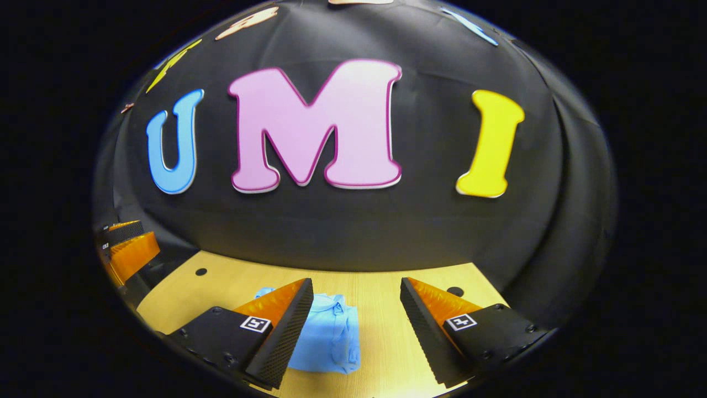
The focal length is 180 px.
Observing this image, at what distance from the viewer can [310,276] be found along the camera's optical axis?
490mm

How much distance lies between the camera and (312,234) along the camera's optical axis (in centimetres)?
42.2

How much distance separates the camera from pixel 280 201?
14.47 inches

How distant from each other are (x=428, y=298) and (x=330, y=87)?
375mm

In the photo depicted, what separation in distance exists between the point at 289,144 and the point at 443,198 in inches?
14.01

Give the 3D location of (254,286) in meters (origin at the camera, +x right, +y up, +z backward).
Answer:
(-0.298, -0.281, -0.413)

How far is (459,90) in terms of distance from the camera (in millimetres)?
256

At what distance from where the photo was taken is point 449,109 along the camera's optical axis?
28.2cm

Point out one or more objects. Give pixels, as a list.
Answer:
- table [386, 342]

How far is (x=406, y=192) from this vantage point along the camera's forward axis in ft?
1.190

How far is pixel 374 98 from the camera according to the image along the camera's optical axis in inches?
11.00

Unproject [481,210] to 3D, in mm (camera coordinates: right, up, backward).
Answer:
(339, -23, -387)

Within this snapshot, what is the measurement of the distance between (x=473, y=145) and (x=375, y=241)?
1.154ft

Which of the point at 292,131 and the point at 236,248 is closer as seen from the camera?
the point at 292,131

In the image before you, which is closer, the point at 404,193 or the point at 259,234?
the point at 404,193

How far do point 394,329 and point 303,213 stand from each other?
365 millimetres

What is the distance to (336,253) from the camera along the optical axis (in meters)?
0.464

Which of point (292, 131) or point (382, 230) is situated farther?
point (382, 230)
